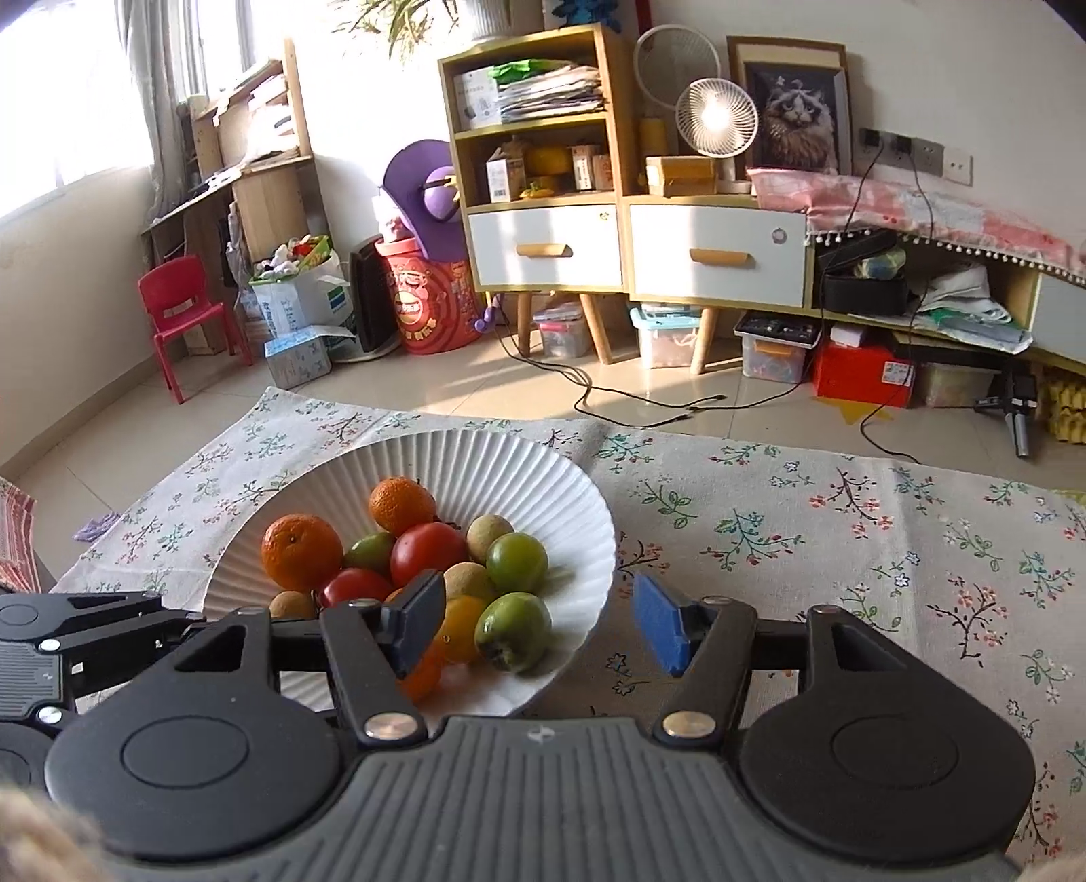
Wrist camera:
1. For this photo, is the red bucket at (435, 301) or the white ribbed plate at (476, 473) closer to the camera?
white ribbed plate
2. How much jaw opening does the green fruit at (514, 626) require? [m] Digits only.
0.026
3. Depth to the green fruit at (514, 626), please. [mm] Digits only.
167
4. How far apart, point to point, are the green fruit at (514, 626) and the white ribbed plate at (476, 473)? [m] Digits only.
0.133
